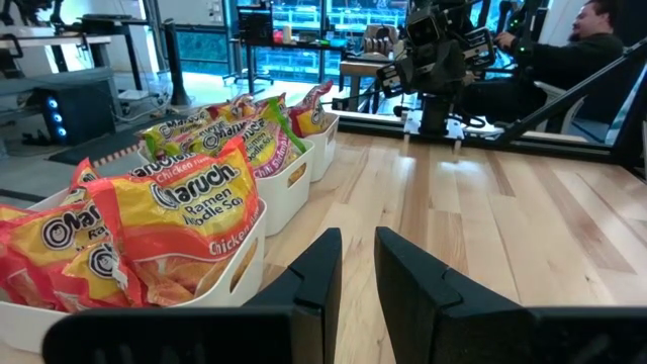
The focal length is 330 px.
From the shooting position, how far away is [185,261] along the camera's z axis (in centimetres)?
21.4

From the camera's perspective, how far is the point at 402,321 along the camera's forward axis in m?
0.077

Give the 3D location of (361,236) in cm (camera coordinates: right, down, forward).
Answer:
(4.1, 6.1, 39.2)

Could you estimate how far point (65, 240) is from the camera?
0.778 ft

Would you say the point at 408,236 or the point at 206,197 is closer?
the point at 206,197

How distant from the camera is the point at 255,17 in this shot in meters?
3.390

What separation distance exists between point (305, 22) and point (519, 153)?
322.2 centimetres

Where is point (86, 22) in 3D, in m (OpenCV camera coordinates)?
(-2.235, -1.510, 3.006)

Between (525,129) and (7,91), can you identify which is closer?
(525,129)

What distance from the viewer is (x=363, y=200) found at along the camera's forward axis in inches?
18.50

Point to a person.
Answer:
[596,31]

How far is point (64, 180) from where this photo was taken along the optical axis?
2.073m

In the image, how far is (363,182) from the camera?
0.525 metres

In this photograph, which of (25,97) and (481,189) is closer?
(481,189)

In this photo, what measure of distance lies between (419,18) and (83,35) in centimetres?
345.5

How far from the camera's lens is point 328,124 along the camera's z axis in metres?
0.532

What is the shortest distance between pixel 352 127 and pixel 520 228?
0.444 meters

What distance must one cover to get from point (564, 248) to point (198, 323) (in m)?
0.456
